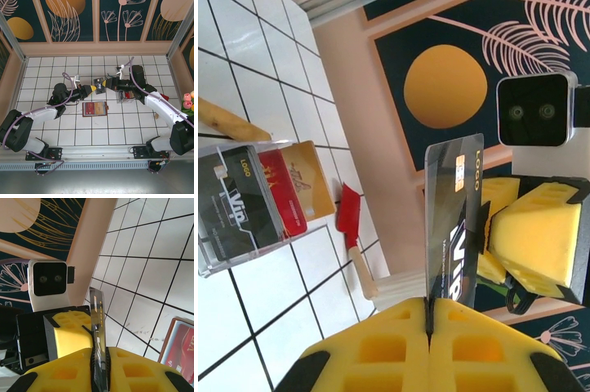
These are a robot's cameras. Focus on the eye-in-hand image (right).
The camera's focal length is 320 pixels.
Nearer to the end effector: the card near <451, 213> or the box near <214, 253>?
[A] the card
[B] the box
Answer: [A]
